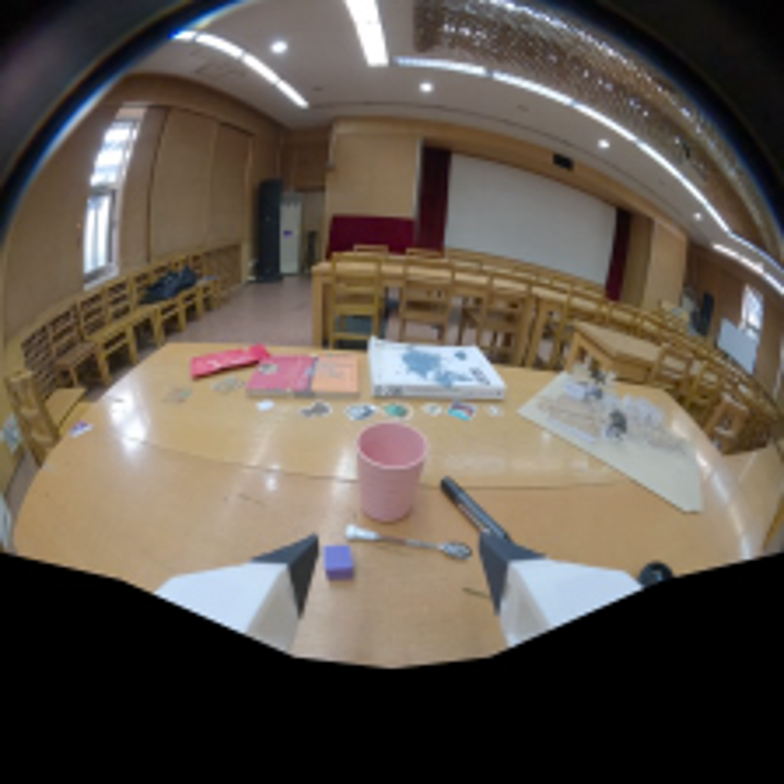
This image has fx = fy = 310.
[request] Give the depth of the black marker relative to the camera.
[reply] 15.2 inches
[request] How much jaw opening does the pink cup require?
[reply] 2.6 inches
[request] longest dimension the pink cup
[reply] 4.5 inches
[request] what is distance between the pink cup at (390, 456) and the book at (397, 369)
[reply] 11.5 inches
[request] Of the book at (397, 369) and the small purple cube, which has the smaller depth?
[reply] the small purple cube
